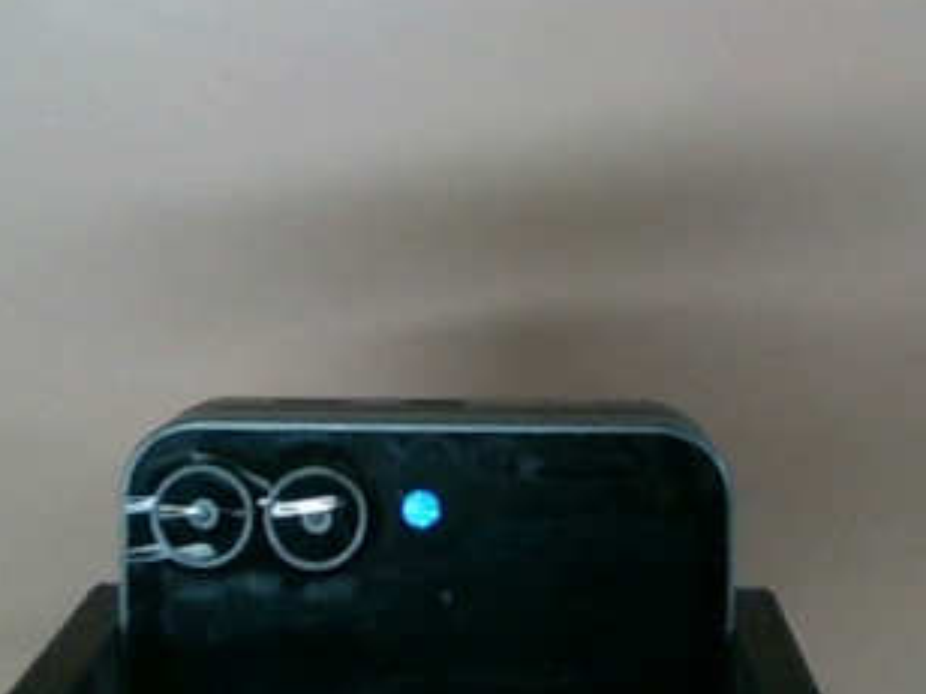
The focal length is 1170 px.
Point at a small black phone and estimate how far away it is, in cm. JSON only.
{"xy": [425, 629], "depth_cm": 13.6}
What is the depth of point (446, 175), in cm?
27.7
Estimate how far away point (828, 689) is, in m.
0.303
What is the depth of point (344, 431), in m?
0.138
